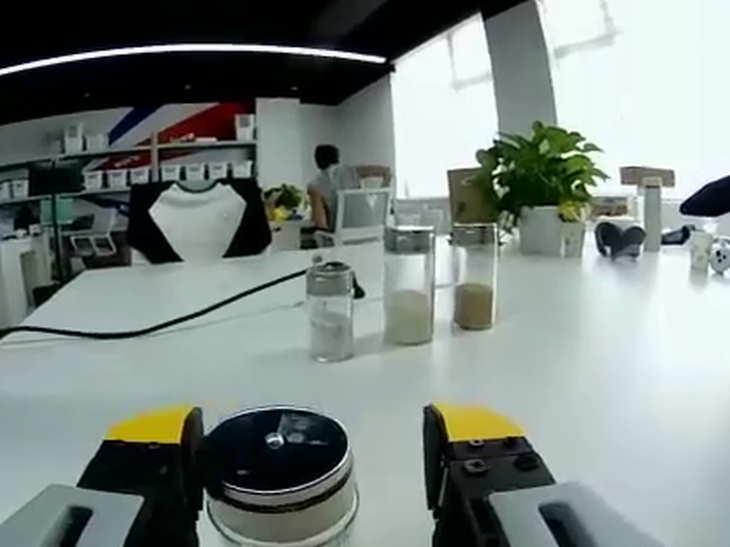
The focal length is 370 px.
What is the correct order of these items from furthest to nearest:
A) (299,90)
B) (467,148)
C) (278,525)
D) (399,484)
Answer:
(299,90)
(467,148)
(399,484)
(278,525)

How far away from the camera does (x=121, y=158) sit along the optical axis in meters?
3.942

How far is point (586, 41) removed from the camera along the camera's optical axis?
6.269 ft

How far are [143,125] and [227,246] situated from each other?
4.339 m

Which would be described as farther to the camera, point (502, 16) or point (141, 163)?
point (141, 163)

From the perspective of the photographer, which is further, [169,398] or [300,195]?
[300,195]

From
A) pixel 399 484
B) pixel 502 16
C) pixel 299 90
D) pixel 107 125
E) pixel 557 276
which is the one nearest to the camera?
pixel 399 484

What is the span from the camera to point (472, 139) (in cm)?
321.2

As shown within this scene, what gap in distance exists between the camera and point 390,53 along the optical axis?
12.750 ft

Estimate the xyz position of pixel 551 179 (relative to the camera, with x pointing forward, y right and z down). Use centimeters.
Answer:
(85.8, 49.6, -23.3)

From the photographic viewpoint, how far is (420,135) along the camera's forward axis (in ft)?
12.807

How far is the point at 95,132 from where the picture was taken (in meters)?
3.719

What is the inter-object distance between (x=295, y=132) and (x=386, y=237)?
5.107 meters

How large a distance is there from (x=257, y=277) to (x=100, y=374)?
48.1cm

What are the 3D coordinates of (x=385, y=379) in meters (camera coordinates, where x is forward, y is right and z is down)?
(0.313, 0.019, 0.092)

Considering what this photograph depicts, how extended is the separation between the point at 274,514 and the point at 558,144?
1.047 meters

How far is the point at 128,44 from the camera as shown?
275.2cm

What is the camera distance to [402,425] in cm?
24.3

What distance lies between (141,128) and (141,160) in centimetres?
46.9

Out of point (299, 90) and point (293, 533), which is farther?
point (299, 90)

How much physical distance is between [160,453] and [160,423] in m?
0.014

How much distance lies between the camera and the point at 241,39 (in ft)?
10.674

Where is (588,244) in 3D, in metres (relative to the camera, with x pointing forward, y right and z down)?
(1.083, 0.761, -0.082)
